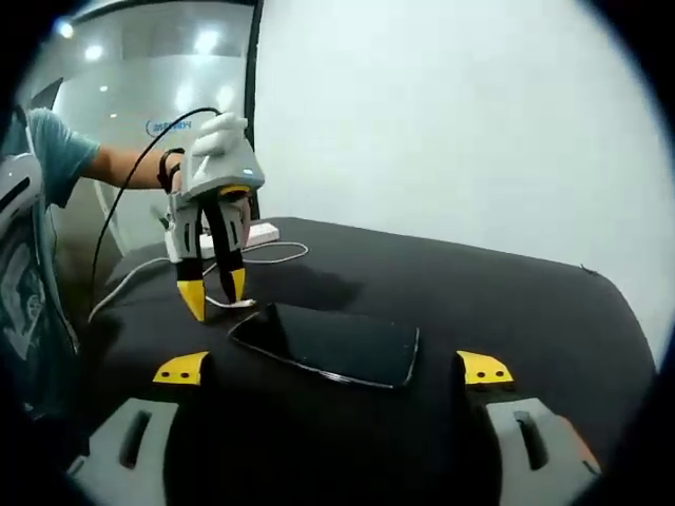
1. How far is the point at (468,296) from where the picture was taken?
About 22.9cm.
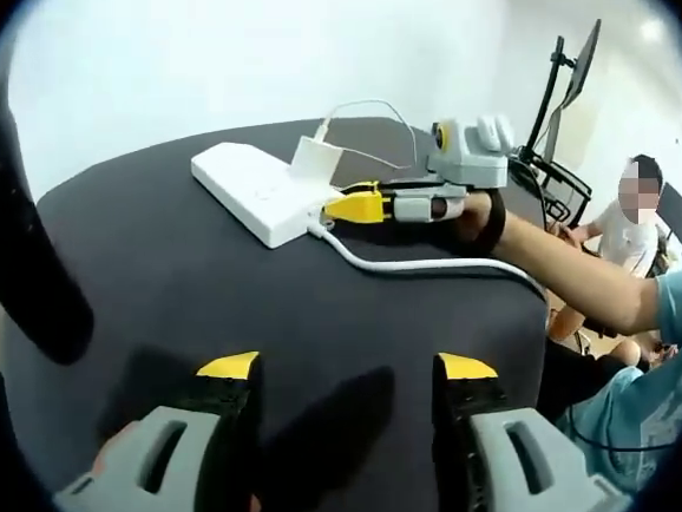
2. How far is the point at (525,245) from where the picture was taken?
About 22.7cm.
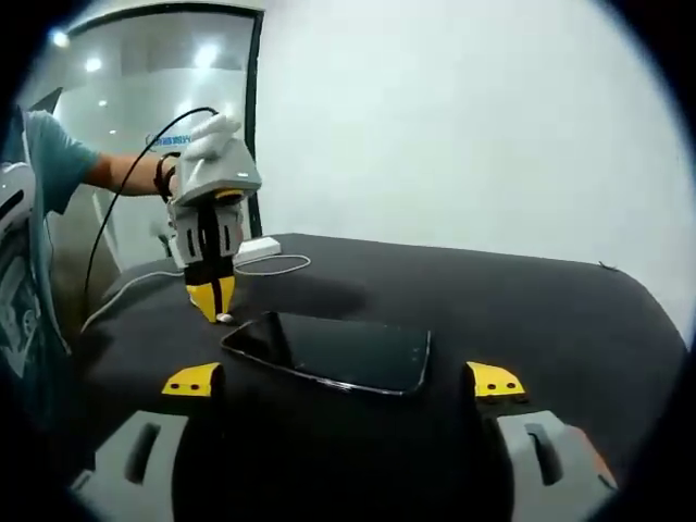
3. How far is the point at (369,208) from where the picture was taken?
About 62.4cm.
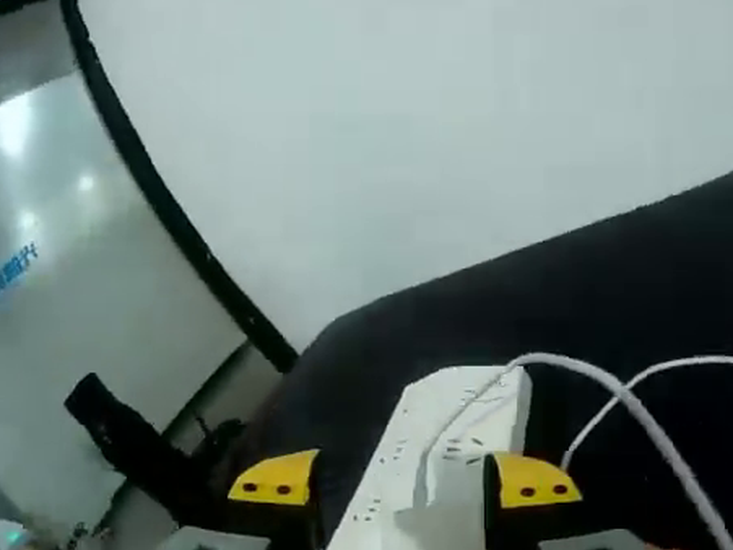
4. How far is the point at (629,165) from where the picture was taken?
About 28.3cm.
